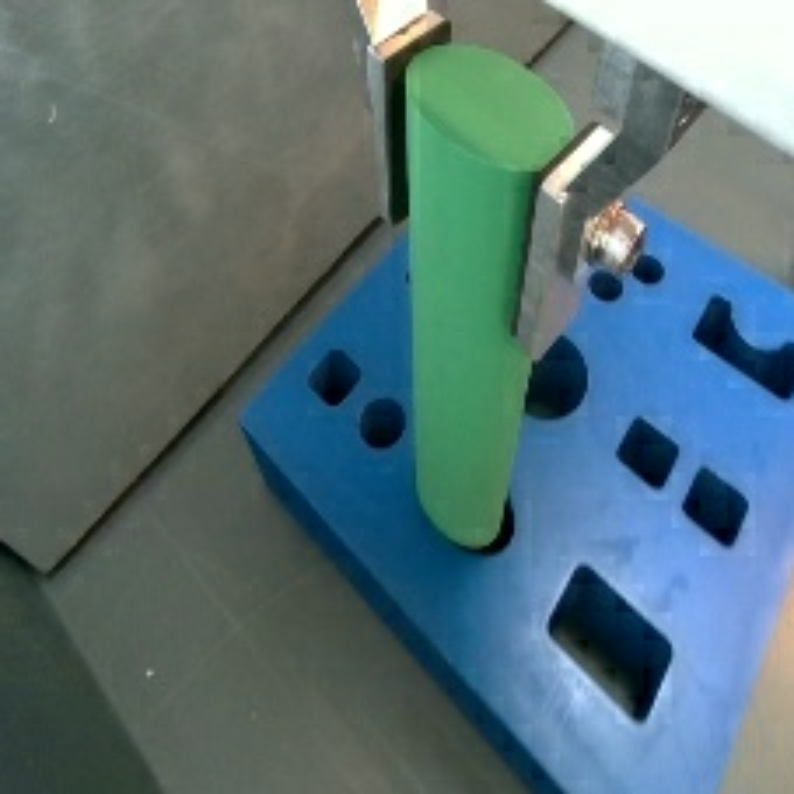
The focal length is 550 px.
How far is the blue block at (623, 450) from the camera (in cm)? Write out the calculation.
Real span ≈ 24.0 cm
Edges: (422, 659), (782, 286)
Apparent span = √((782 − 422)² + (659 − 286)²) = 518 px
Depth = focal length × real span / apparent span = 550 × 24.0 / 518 = 25.5 cm
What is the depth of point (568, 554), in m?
0.231
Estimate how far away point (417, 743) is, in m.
0.244
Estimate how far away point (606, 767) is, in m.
0.194
